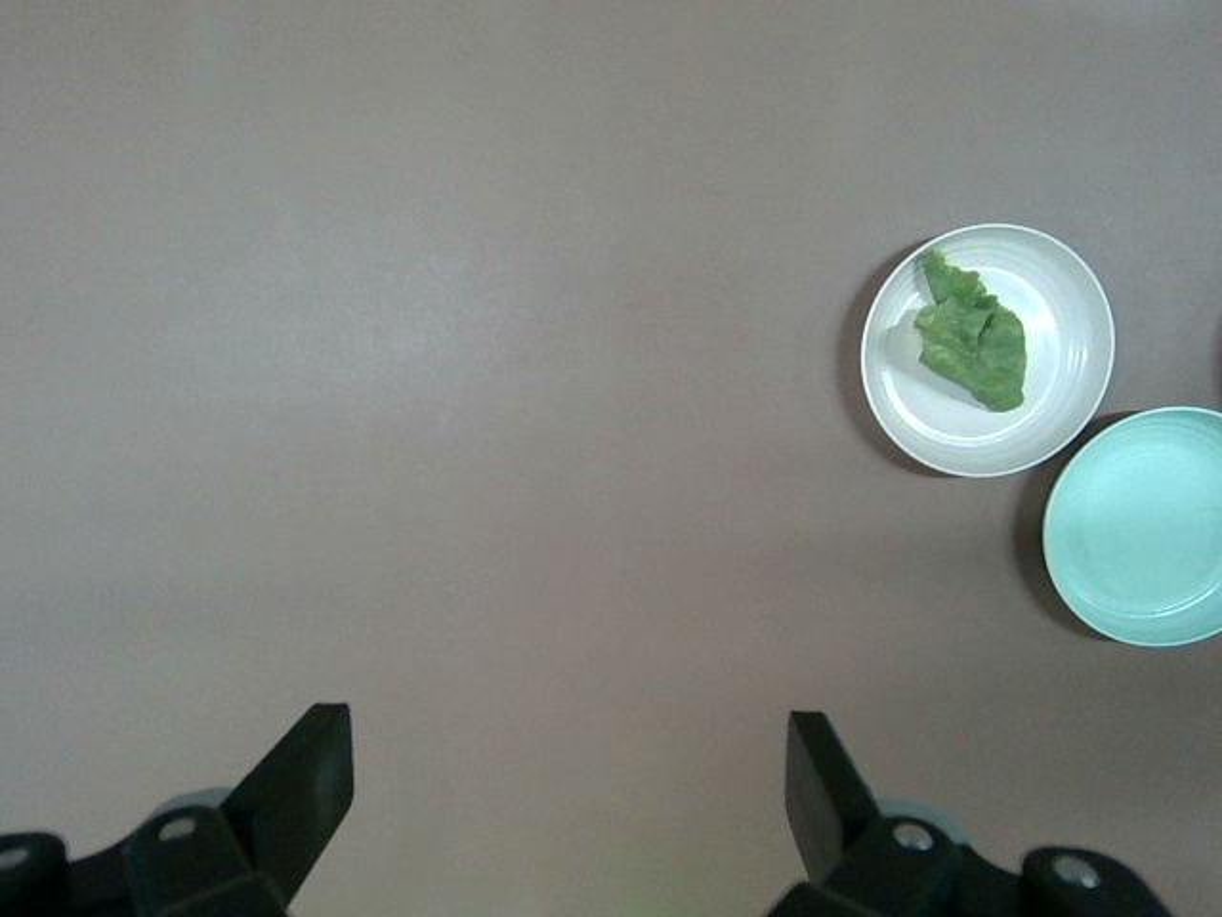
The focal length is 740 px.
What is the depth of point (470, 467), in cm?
63.0
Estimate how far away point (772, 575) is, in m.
0.635
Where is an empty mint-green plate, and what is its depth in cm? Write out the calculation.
Location: (1146, 526)
Edges: (1131, 415), (1131, 642)
Size in the image = 642 - 415 = 227 px
Physical size: about 19.1 cm
Distance = focal length * physical size / size in the image = 740 * 19.1 / 227 = 62.3 cm
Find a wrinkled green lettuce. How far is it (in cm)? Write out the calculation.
Location: (976, 339)
Edges: (941, 376), (994, 296)
Size in the image = sqrt((994 - 941)^2 + (376 - 296)^2) = 96 px
Physical size: about 7.8 cm
Distance = focal length * physical size / size in the image = 740 * 7.8 / 96 = 60.1 cm
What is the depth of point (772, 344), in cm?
60.9
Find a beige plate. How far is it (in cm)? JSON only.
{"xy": [1064, 310], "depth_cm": 58.4}
